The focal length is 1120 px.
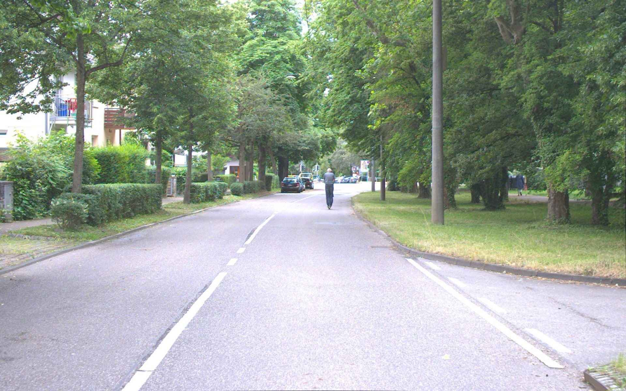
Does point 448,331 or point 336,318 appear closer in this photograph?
point 448,331

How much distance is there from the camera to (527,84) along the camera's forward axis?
2883cm

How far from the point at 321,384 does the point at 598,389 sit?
1.98m

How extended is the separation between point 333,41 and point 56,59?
44.6m

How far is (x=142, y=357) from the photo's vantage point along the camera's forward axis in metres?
9.36

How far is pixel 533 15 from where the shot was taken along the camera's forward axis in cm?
3085

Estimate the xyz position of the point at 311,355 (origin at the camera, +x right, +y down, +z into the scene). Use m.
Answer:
(0.01, 1.38, 9.45)

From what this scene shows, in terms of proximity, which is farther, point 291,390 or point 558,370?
point 558,370

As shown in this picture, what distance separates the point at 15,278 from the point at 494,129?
2104 centimetres

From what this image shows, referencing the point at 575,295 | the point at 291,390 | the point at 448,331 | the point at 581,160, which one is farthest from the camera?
the point at 581,160

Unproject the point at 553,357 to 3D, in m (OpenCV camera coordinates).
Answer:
(2.06, 1.40, 9.48)

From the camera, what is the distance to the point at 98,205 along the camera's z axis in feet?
85.7

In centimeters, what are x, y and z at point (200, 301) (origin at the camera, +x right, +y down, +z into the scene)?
(-136, 134, 1370)

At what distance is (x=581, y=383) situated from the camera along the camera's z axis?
8.39 m

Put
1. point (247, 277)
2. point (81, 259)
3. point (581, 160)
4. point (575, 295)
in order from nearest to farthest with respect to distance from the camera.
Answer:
point (575, 295) < point (247, 277) < point (81, 259) < point (581, 160)

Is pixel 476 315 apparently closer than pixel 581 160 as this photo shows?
Yes

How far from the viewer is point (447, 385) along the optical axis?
320 inches

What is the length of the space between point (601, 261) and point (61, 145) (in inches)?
1060

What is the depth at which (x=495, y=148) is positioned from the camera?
111 feet

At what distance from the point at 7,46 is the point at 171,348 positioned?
1637 centimetres

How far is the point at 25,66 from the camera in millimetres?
26836

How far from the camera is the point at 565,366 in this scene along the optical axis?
906 cm

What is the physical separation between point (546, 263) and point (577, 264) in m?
0.59
